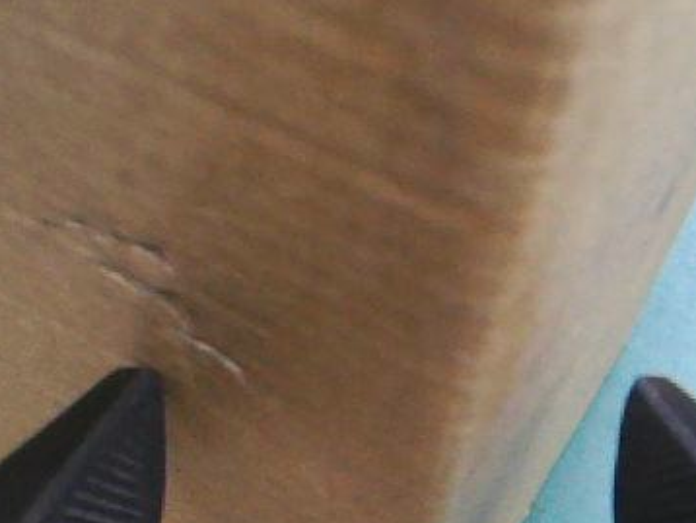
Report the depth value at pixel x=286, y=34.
0.076 meters.

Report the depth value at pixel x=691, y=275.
0.244 meters.

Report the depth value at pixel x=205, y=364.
0.123 meters.

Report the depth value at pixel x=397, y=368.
0.101 meters.

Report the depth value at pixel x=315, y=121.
0.081 meters.

